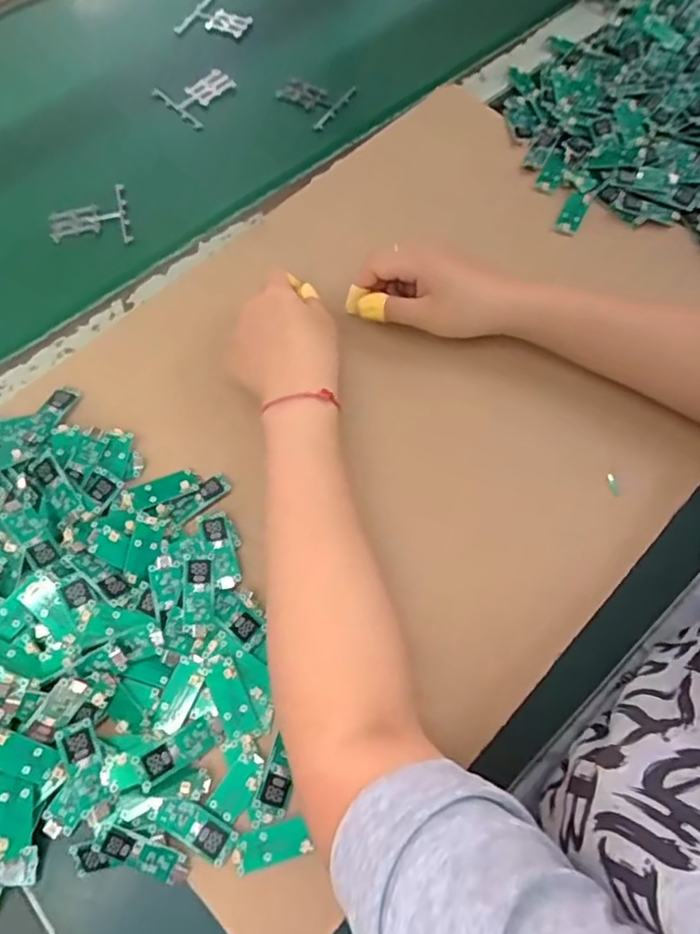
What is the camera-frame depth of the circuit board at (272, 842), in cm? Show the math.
Edges: (232, 858), (309, 833)
Real span across the line of sight ≈ 4.4 cm
Span in pixels = √((309 - 232)² + (858 - 833)²) = 81 px
Focal length ≈ 620 px
Distance from the camera = focal length × real span / span in pixels = 620 × 4.4 / 81 = 33.7 cm
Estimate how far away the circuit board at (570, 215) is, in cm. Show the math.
Edges: (582, 193), (562, 233)
Real span across the line of sight ≈ 3.8 cm
Span in pixels = √((582 - 562)² + (233 - 193)²) = 45 px
Distance from the camera = focal length × real span / span in pixels = 620 × 3.8 / 45 = 52.4 cm
